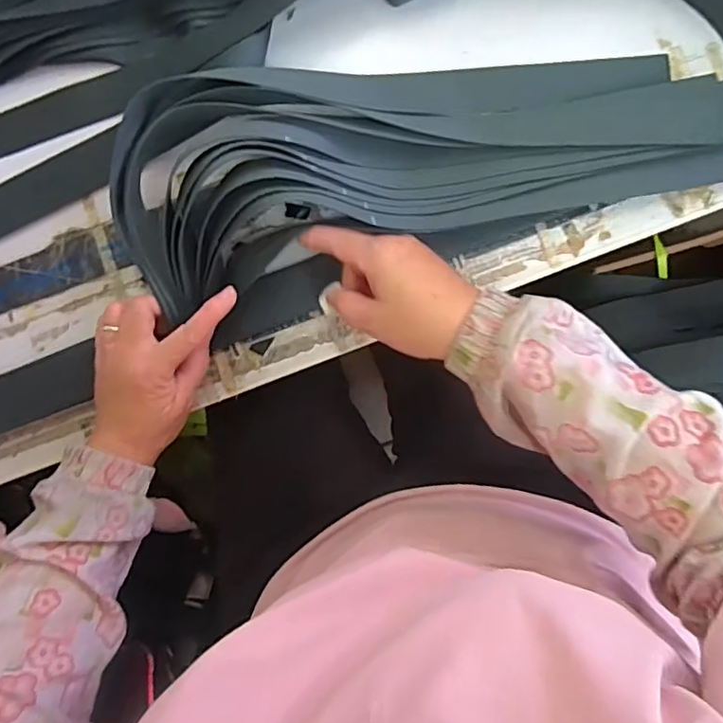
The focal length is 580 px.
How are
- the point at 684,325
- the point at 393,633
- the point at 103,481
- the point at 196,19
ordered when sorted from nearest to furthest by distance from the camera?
the point at 393,633, the point at 103,481, the point at 196,19, the point at 684,325

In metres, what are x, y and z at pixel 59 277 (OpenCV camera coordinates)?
(-0.253, -0.073, 0.478)

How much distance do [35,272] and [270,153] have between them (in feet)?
0.762

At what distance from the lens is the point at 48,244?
0.478 metres

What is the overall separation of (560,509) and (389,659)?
22.8cm

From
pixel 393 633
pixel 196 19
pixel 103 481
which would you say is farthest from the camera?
pixel 196 19

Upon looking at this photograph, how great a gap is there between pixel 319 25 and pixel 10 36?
0.251 metres

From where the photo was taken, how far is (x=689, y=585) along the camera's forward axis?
0.319 m

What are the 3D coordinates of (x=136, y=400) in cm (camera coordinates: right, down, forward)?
(-15.7, 2.5, 40.8)

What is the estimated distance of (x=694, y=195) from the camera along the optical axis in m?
0.458

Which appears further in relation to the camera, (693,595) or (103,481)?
(103,481)

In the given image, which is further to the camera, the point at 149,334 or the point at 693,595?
the point at 149,334

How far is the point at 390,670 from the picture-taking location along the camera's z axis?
276 mm

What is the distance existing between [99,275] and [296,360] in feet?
0.596

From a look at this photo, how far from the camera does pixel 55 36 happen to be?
1.470 feet

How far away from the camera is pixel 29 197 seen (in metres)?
0.488

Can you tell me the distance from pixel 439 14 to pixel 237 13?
0.555ft

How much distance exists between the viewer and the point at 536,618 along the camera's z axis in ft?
0.876

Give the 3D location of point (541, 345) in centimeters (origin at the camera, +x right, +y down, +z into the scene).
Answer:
(10.4, -1.1, 33.5)

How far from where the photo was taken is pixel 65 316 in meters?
0.483

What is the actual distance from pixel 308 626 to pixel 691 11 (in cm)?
53.3

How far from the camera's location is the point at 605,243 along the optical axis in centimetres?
46.5

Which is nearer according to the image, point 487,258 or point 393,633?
point 393,633
